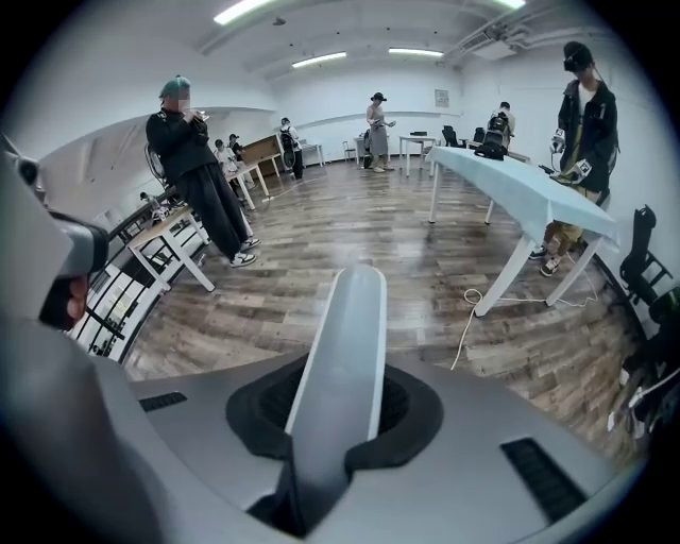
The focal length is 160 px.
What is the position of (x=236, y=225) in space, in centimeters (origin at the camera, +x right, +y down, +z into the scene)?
(-103.3, -44.4, 145.9)

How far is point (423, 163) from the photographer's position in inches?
134.29

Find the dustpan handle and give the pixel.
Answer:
(345, 350)

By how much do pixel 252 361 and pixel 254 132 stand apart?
6693mm

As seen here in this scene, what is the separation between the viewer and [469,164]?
2.225ft

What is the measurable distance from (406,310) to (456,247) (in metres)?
0.830

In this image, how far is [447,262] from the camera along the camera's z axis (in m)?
1.116

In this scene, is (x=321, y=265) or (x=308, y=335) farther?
(x=321, y=265)

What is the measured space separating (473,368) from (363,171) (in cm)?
395.1

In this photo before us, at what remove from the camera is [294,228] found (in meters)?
1.848

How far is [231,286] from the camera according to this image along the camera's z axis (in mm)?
1316

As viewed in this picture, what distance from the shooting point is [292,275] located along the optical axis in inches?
50.65

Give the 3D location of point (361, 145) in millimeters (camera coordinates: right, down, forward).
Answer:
(779, -3946, 4324)

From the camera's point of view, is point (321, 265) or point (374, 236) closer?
point (321, 265)

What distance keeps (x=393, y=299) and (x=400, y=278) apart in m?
0.179

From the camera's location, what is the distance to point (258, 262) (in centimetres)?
149.3

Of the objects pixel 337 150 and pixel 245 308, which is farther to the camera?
pixel 337 150

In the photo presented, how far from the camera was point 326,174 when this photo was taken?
3.657 meters
